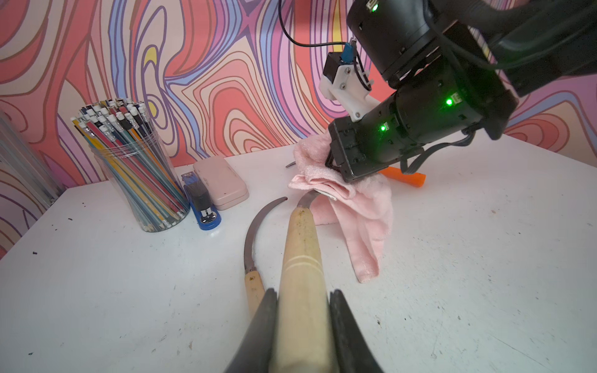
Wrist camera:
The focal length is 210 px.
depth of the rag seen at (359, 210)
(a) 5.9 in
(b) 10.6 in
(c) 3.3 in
(b)
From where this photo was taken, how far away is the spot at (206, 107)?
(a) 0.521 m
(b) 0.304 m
(a)
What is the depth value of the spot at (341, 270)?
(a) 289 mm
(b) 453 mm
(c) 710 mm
(a)
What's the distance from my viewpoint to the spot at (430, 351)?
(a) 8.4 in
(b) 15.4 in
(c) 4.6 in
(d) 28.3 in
(a)
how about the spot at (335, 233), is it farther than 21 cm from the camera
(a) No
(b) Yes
(b)
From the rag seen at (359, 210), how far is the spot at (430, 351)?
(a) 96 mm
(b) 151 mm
(b)
